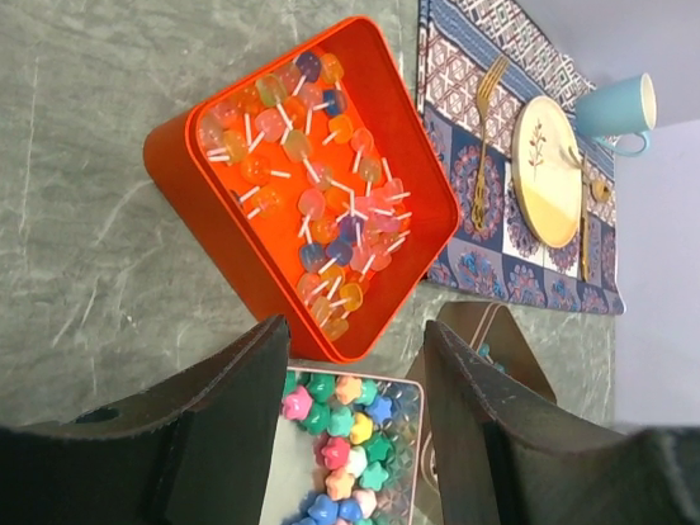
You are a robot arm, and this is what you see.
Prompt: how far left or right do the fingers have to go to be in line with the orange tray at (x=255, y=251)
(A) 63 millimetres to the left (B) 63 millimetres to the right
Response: (A) 63 millimetres to the left

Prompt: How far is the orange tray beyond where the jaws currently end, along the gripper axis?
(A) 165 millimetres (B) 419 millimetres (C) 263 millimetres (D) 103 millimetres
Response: (D) 103 millimetres

